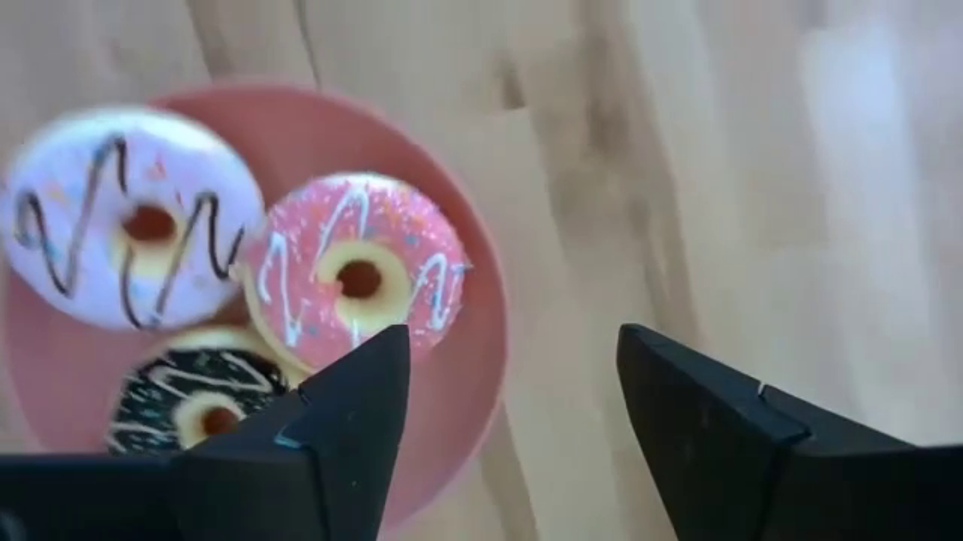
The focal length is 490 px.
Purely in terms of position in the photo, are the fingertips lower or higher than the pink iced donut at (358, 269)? lower
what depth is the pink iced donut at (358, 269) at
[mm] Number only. 193
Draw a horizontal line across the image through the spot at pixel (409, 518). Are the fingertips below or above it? above
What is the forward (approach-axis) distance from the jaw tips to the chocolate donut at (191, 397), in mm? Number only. 67
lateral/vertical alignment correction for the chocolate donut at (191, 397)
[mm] 125 left; 59 down
